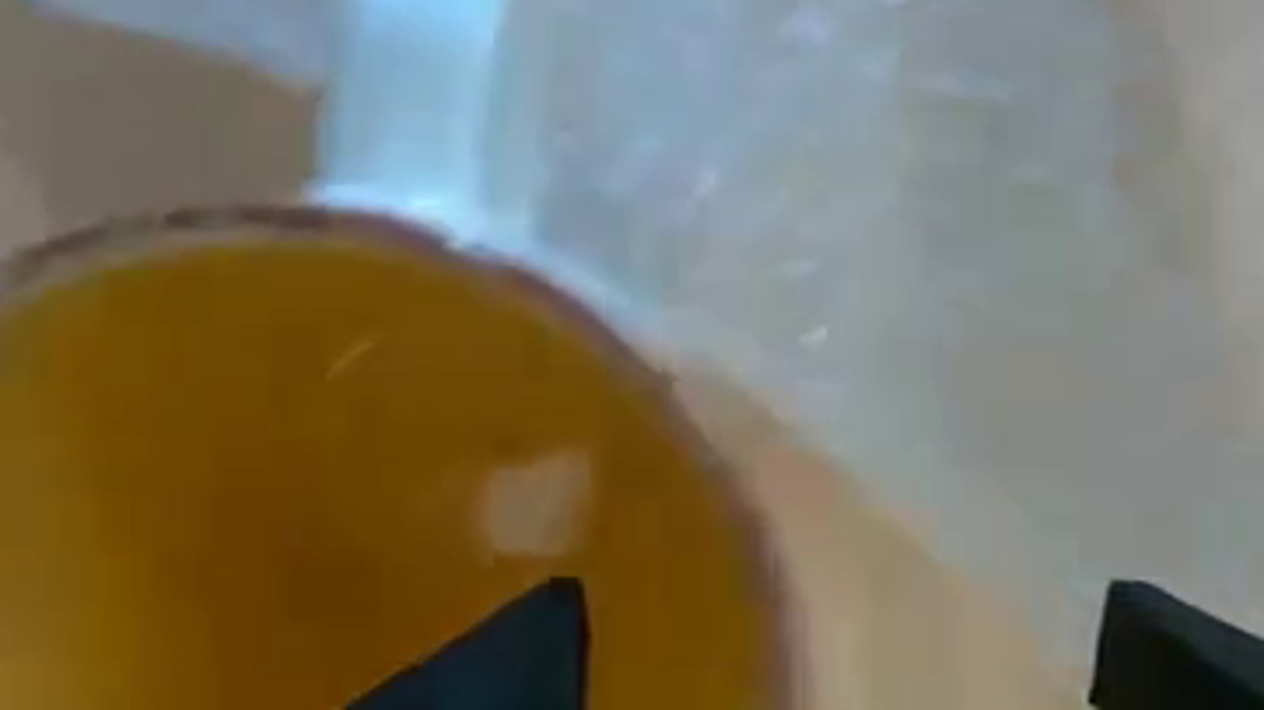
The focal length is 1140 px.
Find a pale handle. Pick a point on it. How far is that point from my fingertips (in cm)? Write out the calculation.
Where the fingertips would meet: pixel (878, 648), depth ~ 10.9 cm
Pale handle: pixel (428, 50), depth ~ 17.1 cm
Forward = object depth - fingertip depth = 17.1 - 10.9 = 6.2 cm
Right of the fingertips ~ -6.2 cm
Down from the fingertips ~ -8.0 cm
Total distance = sqrt(forward**2 + right**2 + down**2) = sqrt(6.2**2 + (-6.2)**2 + (-8.0)**2) = 11.9 cm
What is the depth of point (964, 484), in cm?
20.1
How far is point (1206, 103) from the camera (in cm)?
19.2
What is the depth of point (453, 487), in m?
0.18
